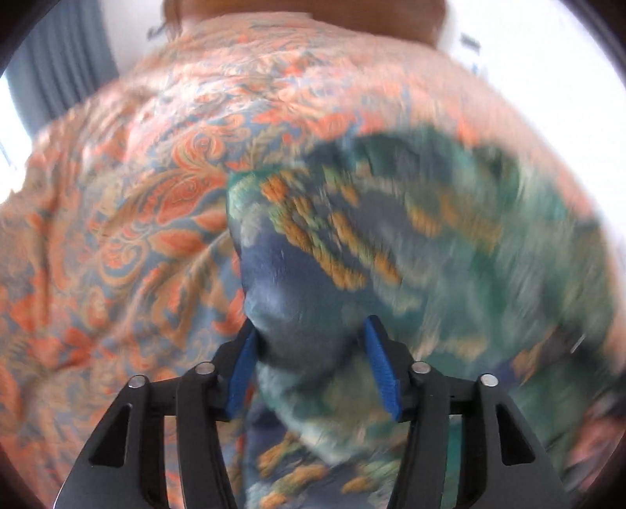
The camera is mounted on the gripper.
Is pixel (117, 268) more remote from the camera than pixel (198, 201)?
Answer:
No.
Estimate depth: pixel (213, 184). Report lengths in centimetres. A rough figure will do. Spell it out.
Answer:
Twenty-one centimetres.
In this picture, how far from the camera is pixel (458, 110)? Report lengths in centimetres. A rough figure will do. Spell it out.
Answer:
Thirty-five centimetres.
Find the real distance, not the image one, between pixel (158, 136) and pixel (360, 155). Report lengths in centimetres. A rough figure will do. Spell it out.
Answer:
Twenty-seven centimetres.
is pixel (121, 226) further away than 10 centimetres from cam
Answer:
Yes.
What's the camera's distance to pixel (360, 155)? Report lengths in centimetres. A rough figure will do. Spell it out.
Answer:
Twenty centimetres.
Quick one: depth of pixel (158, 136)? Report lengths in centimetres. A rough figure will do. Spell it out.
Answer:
Twenty-five centimetres.
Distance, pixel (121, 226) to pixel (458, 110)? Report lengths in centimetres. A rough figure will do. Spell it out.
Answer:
Fifty-nine centimetres.
